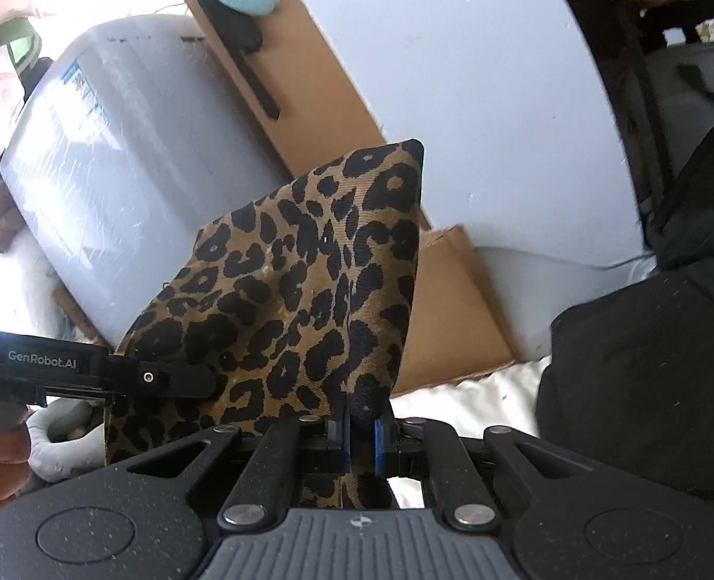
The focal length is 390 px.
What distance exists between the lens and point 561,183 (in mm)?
361

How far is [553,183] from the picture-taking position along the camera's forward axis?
36.3 cm

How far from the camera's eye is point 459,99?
0.343m

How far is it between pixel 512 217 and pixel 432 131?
0.406ft

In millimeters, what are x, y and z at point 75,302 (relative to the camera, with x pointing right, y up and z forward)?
(-656, -19, 739)

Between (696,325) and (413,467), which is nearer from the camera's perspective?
(413,467)

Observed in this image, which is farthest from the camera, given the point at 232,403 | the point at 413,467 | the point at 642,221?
the point at 642,221

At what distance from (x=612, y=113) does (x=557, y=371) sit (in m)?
0.282

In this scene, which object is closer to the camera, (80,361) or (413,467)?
(413,467)

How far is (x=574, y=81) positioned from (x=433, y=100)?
0.148 m

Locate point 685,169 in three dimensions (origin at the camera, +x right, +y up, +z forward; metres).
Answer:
(0.486, 0.190, 0.408)

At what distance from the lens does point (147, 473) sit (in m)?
0.065

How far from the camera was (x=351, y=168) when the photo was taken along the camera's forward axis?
0.143 m

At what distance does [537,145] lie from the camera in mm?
348

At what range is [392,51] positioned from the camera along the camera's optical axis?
33.0cm

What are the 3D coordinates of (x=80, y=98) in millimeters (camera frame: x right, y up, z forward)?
(-463, 328, 477)

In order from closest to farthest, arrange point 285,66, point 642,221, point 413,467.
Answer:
point 413,467 → point 642,221 → point 285,66

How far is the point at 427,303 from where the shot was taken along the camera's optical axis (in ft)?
1.411

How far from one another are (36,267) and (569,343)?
1029 millimetres

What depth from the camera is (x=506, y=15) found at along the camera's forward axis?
0.287 metres

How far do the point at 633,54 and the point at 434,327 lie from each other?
0.460 m

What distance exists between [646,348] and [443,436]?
0.351m

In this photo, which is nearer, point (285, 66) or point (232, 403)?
point (232, 403)
